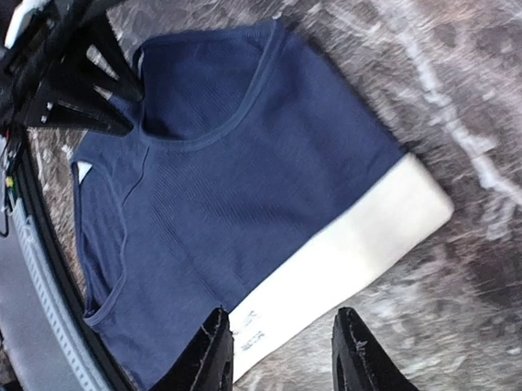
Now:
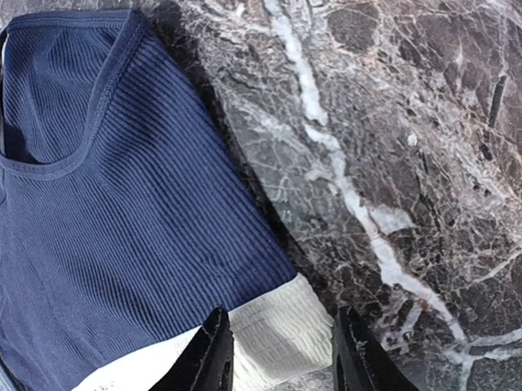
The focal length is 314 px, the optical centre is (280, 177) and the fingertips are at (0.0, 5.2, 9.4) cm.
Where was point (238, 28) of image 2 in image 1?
[374, 40]
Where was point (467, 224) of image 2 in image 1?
out of view
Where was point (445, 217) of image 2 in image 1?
[511, 140]
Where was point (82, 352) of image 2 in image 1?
[221, 294]
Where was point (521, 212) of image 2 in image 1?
out of view
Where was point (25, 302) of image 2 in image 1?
[153, 270]
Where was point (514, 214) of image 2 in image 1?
out of view
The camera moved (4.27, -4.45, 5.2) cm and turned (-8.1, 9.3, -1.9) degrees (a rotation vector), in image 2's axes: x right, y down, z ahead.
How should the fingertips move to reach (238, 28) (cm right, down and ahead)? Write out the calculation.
Same point in image 1: (374, 40)
Lens distortion: too large to triangulate
Depth by eye ~ 9.7 cm
Right of the camera ~ -1.4 cm
Down from the camera ~ -5.0 cm
From the fingertips = (right, down, depth) - fingertips = (-1.4, -5.0, 9.7) - (0.0, 5.2, 9.4) = (-1.4, -10.2, 0.3) cm
Would the fingertips close on that exact spot? no
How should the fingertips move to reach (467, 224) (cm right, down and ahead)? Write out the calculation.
Same point in image 1: out of view, so can't triangulate
Depth by eye ~ 8.2 cm
Right of the camera ~ 5.6 cm
Down from the camera ~ 1.4 cm
From the fingertips = (right, down, depth) - fingertips = (5.6, 1.4, 8.2) - (0.0, 5.2, 9.4) = (5.6, -3.8, -1.2) cm
Would the fingertips close on that exact spot? no
